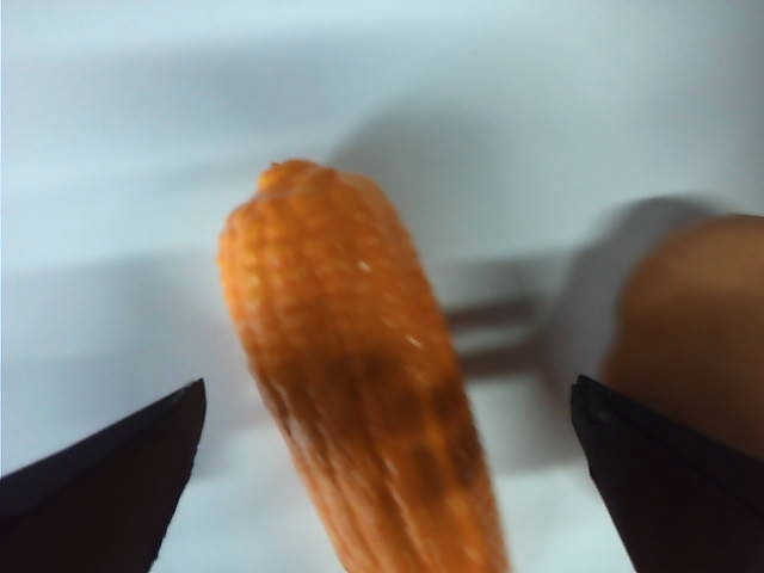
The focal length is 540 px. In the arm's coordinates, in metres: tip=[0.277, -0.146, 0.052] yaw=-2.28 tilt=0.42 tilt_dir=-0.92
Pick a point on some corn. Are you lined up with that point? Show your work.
Corn: at (359, 382)
Going straight down, the gripper lands at: (390, 396)
Gap right in the picture ~ -0.008 m
Gap up in the picture ~ 0.006 m
Picture right, in the arm's axes = (cos(yaw), sin(yaw)) = (cos(-2.28), sin(-2.28)) = (-0.651, -0.759)
Picture up, in the arm's axes = (-sin(yaw), cos(yaw)) = (0.759, -0.651)
Move = gap right * picture right + gap up * picture up = -0.008 * (-0.651, -0.759) + 0.006 * (0.759, -0.651) = (0.010, 0.002) m
Target = tip + move = (0.277, -0.146) + (0.010, 0.002) = (0.287, -0.144) m
Length of the move = sqrt(0.010**2 + 0.002**2) = 0.010 m
Lined up (within 0.02 m)? 0.010 < 0.02, so yes
